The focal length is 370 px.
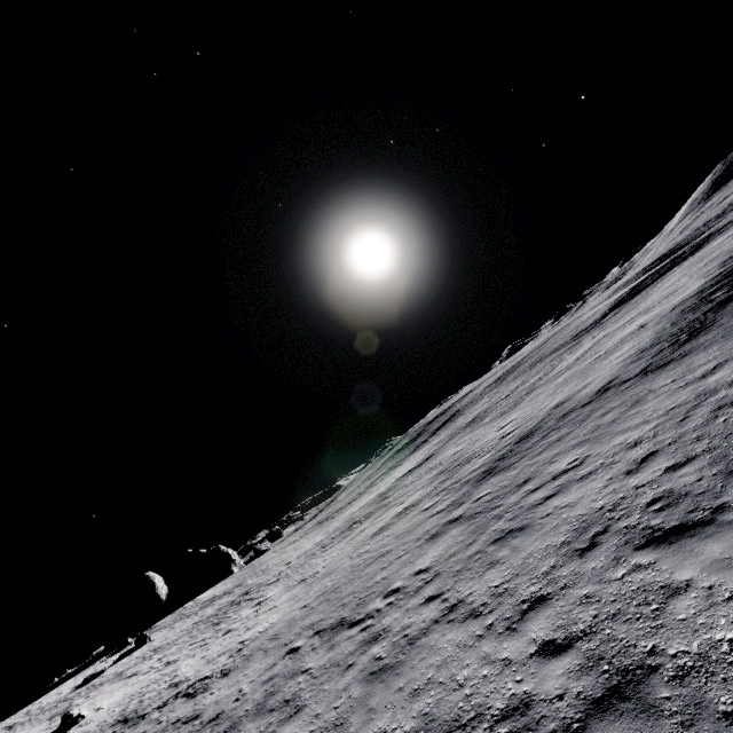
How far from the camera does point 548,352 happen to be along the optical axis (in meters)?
42.9

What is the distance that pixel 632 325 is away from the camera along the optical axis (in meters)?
21.5

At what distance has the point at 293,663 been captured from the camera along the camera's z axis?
10.5m

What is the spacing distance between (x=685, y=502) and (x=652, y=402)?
5469 millimetres

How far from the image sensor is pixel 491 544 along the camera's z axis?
9.03 m

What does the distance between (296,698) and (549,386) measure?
2154 cm

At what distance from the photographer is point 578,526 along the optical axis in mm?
7133

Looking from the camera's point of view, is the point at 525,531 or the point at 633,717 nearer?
the point at 633,717

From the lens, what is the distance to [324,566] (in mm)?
21641

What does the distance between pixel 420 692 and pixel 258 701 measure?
6.30 metres

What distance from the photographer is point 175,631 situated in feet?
121

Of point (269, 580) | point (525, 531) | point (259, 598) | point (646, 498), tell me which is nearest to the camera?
point (646, 498)

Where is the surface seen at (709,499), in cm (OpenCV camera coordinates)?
(508, 198, 543)

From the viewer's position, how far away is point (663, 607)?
4.36m

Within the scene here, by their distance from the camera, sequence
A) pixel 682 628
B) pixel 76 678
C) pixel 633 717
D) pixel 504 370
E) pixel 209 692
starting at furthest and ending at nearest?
pixel 504 370 > pixel 76 678 > pixel 209 692 > pixel 682 628 > pixel 633 717

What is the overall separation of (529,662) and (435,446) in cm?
3777

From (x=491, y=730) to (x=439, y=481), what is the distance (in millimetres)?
17690

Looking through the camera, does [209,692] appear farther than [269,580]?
No

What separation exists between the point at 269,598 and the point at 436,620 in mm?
20054

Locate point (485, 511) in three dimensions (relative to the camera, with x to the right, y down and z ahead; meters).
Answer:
(3.72, 4.55, 11.50)

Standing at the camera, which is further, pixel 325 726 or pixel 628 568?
pixel 325 726

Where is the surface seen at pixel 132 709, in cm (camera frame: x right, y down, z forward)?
(-1079, 1581, 1689)

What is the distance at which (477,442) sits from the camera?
24.8 m
